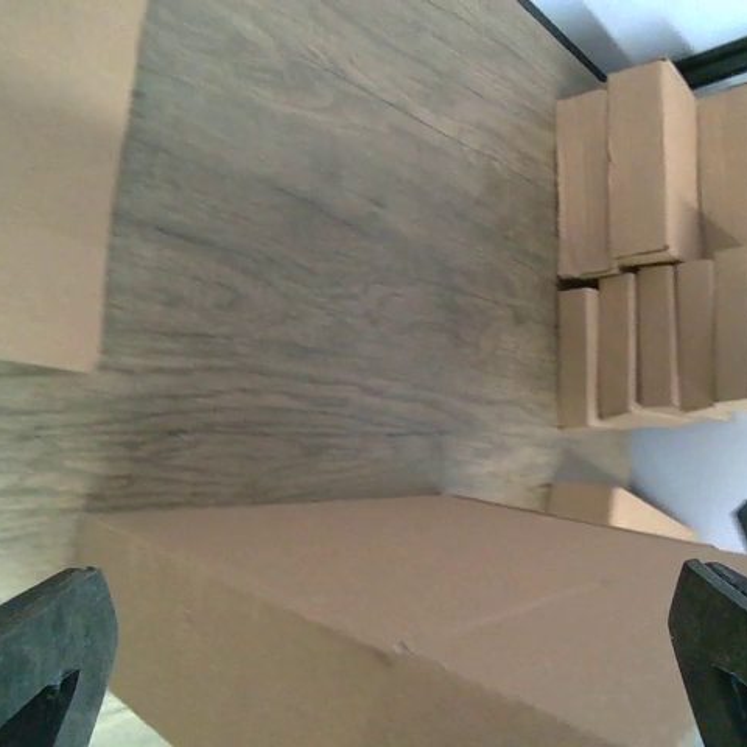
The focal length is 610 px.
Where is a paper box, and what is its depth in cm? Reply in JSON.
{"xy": [581, 115], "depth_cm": 59.6}
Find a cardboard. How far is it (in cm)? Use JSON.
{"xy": [654, 218], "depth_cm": 54.7}
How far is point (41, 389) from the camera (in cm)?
25.4
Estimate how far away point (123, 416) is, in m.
0.280
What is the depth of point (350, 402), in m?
0.388
